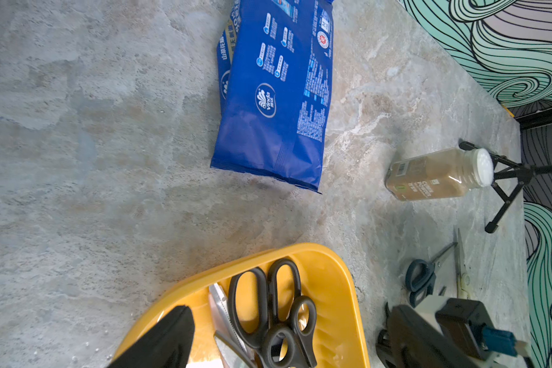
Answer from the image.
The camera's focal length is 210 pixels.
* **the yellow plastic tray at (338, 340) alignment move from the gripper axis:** Right 43mm; down 110mm.
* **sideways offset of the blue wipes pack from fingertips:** Left 14mm.
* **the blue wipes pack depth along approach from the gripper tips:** 163mm.
